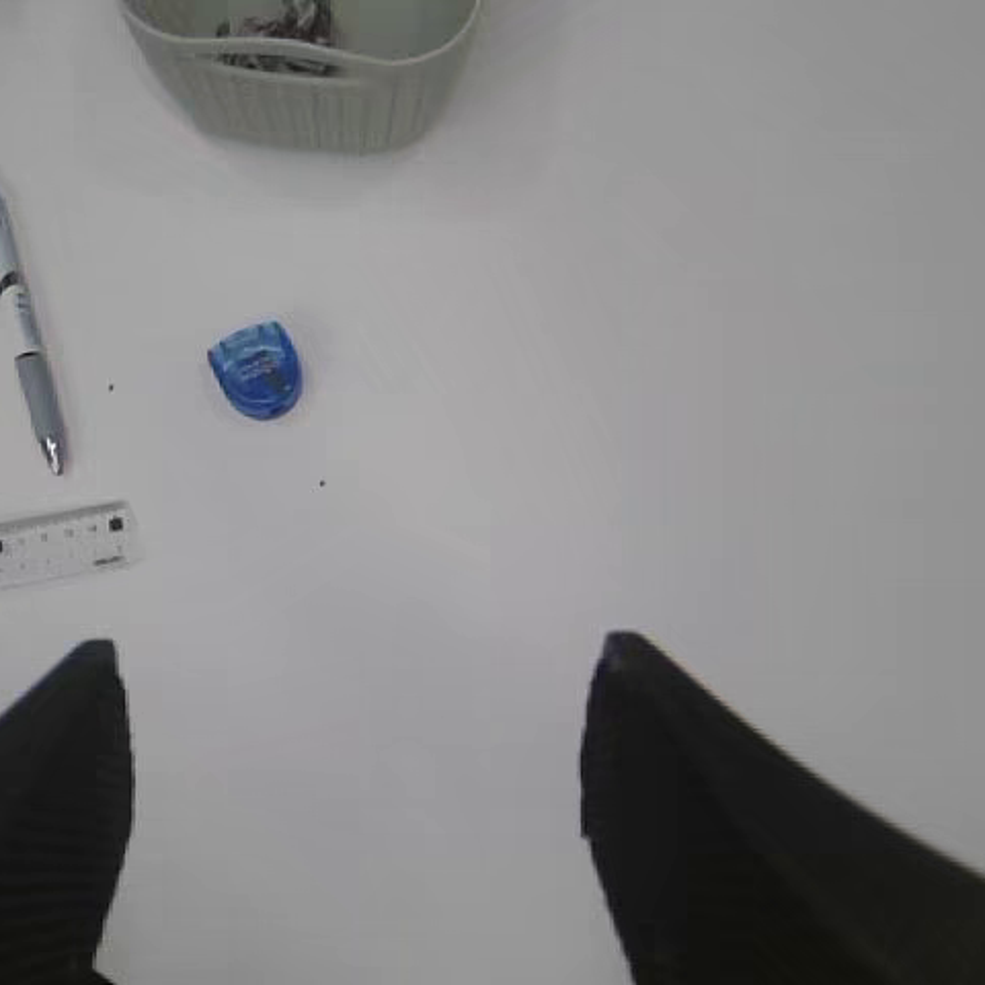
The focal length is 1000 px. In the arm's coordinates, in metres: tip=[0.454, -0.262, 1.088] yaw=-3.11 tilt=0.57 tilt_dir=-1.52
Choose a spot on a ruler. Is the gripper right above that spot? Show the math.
Ruler: at (60, 544)
Spot straight below the gripper: (351, 618)
Offset right in the picture ≈ -0.124 m
Offset up in the picture ≈ 0.033 m
Picture right, in the arm's axes = (cos(yaw), sin(yaw)) = (cos(-3.11), sin(-3.11)) = (-1.000, -0.032)
Picture up, in the arm's axes = (-sin(yaw), cos(yaw)) = (0.032, -1.000)
Move = offset right × picture right + offset up × picture up = -0.124 × (-1.000, -0.032) + 0.033 × (0.032, -1.000) = (0.125, -0.029) m
Target = tip + move = (0.454, -0.262) + (0.125, -0.029) = (0.579, -0.291) m
Length of the move = √(0.125² + (-0.029)²) = 0.128 m
Lined up (within 0.02 m)? 0.128 ≥ 0.02, so no
